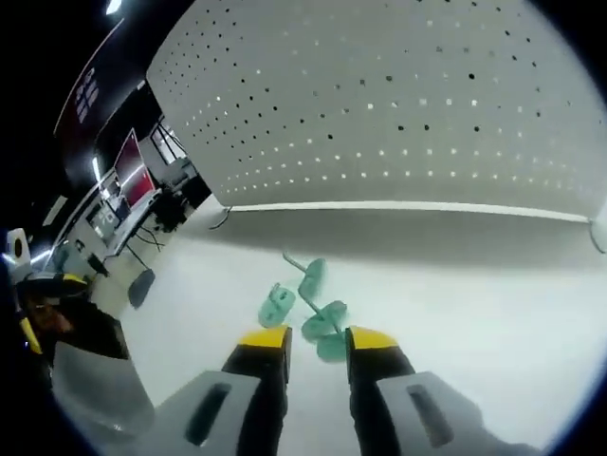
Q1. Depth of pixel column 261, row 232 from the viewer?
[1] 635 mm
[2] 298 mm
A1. 2

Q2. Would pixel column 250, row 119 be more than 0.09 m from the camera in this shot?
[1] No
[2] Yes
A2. 2

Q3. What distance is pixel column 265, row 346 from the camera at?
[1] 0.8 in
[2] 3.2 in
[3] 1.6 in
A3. 2

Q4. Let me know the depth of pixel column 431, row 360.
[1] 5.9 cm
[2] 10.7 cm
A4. 2

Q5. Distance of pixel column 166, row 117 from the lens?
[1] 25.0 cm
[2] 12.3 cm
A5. 1

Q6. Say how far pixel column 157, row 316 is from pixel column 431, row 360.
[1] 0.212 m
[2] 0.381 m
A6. 2

